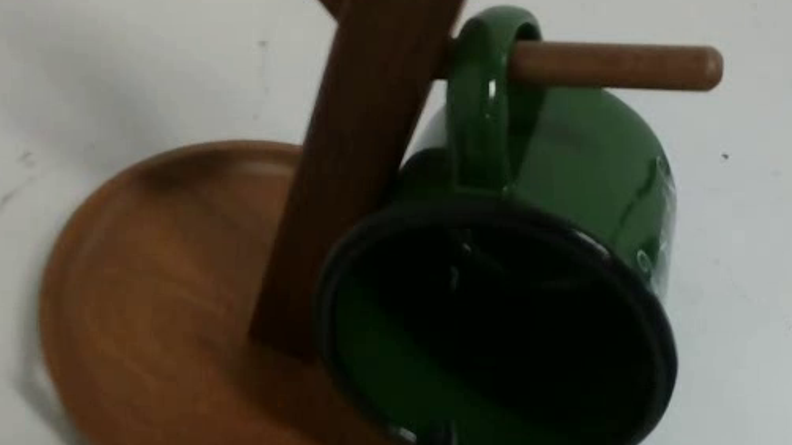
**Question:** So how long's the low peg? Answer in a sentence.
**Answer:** At full length, the low peg measures close to 4.5 cm.

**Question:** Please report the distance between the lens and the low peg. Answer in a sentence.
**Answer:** The picture puts the low peg at a depth of 20.0 cm.

